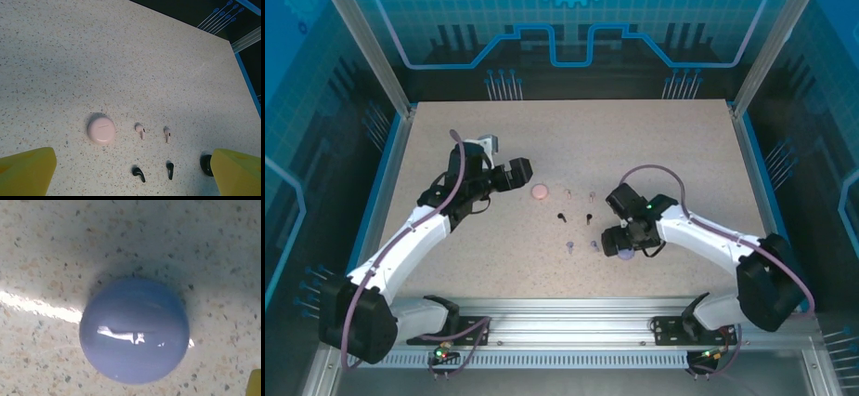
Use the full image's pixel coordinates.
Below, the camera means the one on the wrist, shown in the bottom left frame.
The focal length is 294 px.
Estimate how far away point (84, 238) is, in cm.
13.4
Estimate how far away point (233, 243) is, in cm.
13.1
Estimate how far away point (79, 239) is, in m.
0.134
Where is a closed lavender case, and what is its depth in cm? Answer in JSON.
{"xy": [134, 328], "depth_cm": 12.6}
